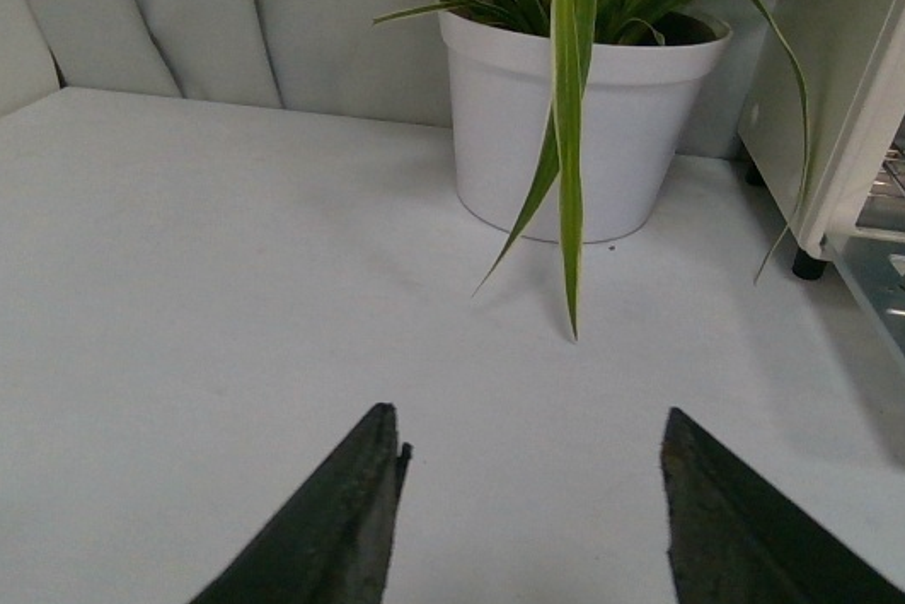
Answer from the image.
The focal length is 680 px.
Estimate the sideways and vertical offset of the oven @ (890,2) from the gripper's line of sight. Reply in plain English.
Go 7.7 inches right and 1.2 inches up.
depth from camera for the oven @ (890,2)
Reply in plain English.
Roughly 12.6 inches.
